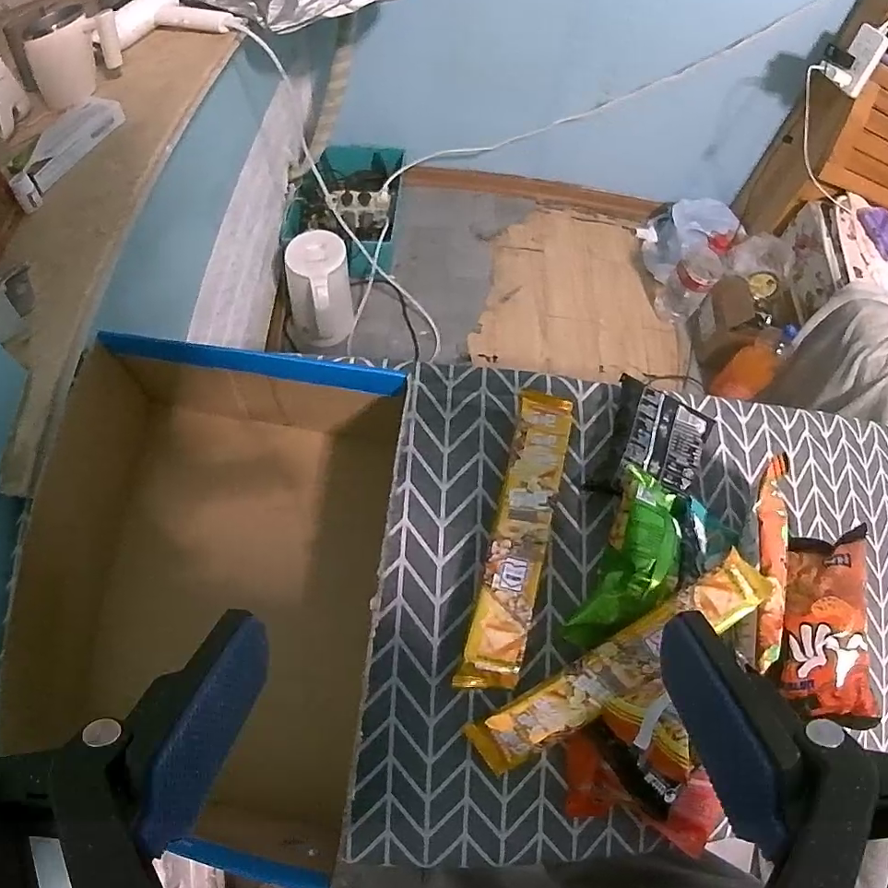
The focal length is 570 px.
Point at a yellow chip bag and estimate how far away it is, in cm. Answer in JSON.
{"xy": [491, 662], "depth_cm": 36.7}
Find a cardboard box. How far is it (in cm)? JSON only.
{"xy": [205, 483], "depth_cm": 41.1}
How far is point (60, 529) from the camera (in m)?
0.31
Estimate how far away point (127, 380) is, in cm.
37.7
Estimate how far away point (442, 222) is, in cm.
142.4
